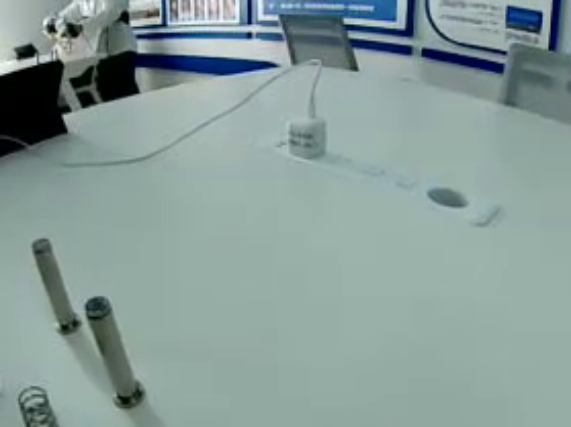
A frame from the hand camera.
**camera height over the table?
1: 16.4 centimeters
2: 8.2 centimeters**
1

